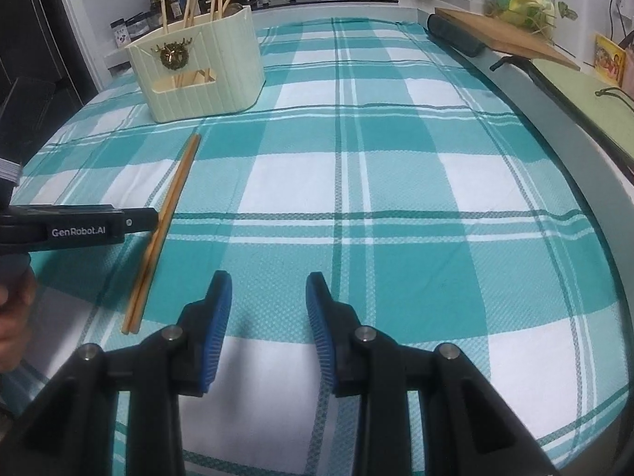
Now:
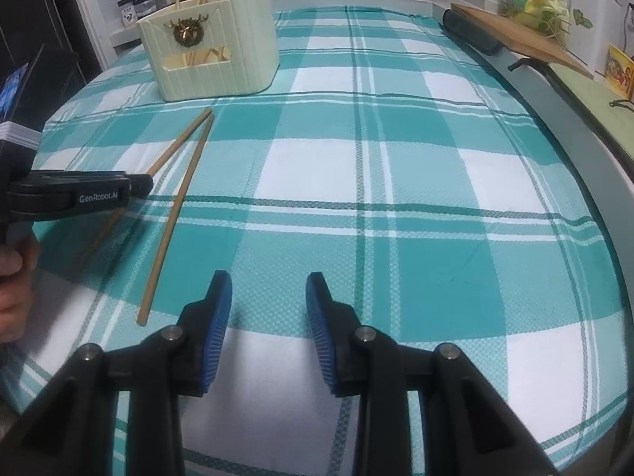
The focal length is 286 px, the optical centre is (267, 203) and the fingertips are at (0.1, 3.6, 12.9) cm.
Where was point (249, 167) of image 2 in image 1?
[234, 183]
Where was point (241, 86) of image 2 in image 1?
[227, 106]
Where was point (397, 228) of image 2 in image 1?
[374, 235]
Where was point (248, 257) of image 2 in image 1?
[232, 268]
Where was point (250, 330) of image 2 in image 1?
[239, 336]
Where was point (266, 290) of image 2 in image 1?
[251, 299]
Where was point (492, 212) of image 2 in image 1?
[473, 214]
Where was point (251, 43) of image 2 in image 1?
[234, 64]
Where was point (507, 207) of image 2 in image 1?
[489, 207]
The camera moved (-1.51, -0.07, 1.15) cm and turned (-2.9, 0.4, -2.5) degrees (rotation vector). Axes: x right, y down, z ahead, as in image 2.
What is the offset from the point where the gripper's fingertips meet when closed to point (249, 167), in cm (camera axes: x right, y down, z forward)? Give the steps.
Match in image 1: (234, 183)
Lens distortion: small
With the camera's turn undone = (234, 183) rotated by (2.9, -0.4, 2.5) degrees = (233, 167)
Disparity in x = 233 − 249 = -16 px
Pixels from centre = 233 − 267 = -34 px
Depth = (focal length × move right − pixels from centre × move ahead) ÷ disparity = (286 × (-1.51) − (-34) × 1.15) ÷ (-16) = (-431.86 − (-39.1)) ÷ (-16) = -392.76 ÷ (-16) = 24.5 cm
Right of the camera = (x − centre x) × depth ÷ focal length = (249 − 267) × 24.5 ÷ 286 = -1.5 cm
Down from the camera = (y − centre y) × depth ÷ focal length = (167 − 203) × 24.5 ÷ 286 = -3.1 cm
Offset = (right, down, depth) − fingertips = (-1.5, -3.1, 24.5) − (0.1, 3.6, 12.9) = (-1.6, -6.7, 11.6) cm
Between the fingers? no
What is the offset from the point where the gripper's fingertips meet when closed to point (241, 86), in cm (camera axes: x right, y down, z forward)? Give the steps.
Match in image 1: (227, 106)
Lens distortion: small
With the camera's turn undone = (227, 106) rotated by (2.9, -0.4, 2.5) degrees = (229, 88)
Disparity in x = 229 − 241 = -12 px
Pixels from centre = 229 − 267 = -38 px
Depth = (focal length × move right − pixels from centre × move ahead) ÷ disparity = (286 × (-1.51) − (-38) × 1.15) ÷ (-12) = (-431.86 − (-43.7)) ÷ (-12) = -388.16 ÷ (-12) = 32.3 cm
Right of the camera ≈ -3.1 cm
Down from the camera ≈ -14.0 cm
Offset = (right, down, depth) − fingertips = (-3.1, -14.0, 32.3) − (0.1, 3.6, 12.9) = (-3.2, -17.6, 19.4) cm
Between the fingers? no
